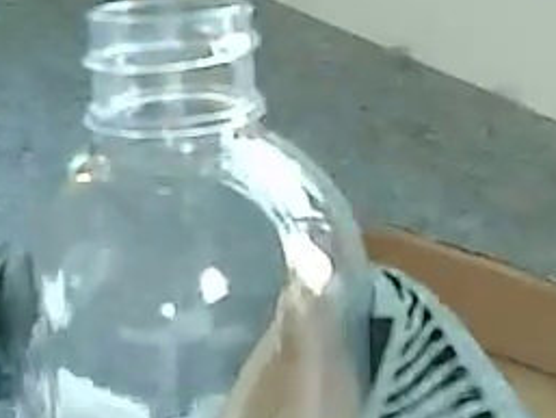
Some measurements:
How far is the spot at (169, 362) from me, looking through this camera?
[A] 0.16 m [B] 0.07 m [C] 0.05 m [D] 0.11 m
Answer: [D]
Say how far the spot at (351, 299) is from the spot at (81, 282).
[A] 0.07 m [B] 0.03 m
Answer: [B]
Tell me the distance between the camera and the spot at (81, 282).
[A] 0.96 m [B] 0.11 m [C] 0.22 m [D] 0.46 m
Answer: [B]
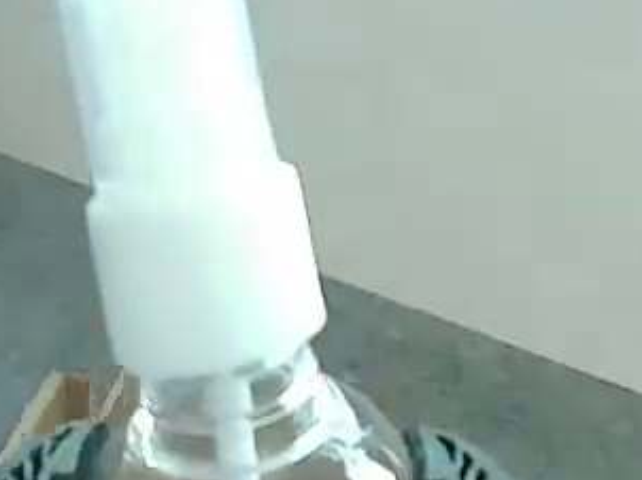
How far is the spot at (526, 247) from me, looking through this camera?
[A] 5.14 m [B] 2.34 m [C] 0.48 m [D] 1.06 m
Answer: [C]
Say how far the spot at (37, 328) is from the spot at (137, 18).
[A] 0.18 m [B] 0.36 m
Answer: [B]
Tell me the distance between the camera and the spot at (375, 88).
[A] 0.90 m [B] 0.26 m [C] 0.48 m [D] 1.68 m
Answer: [C]
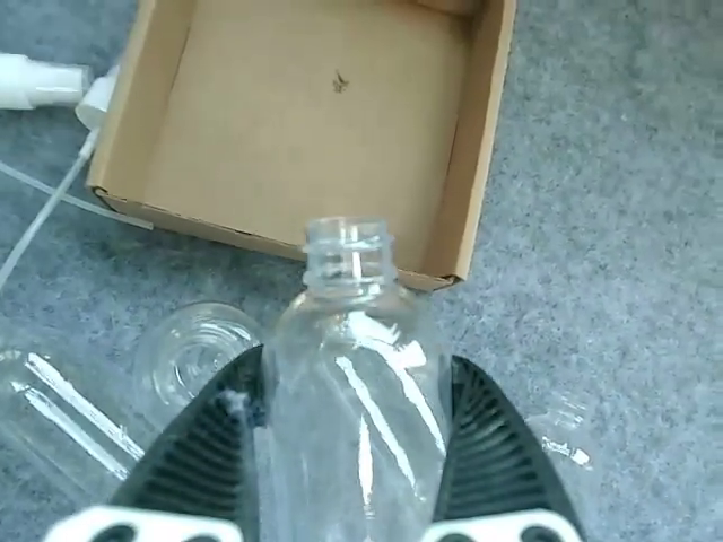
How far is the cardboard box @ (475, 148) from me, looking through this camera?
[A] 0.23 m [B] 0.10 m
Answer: [A]
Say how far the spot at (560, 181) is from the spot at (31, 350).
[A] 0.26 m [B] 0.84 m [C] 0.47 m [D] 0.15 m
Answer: [A]
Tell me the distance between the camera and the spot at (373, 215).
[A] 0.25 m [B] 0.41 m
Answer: [A]
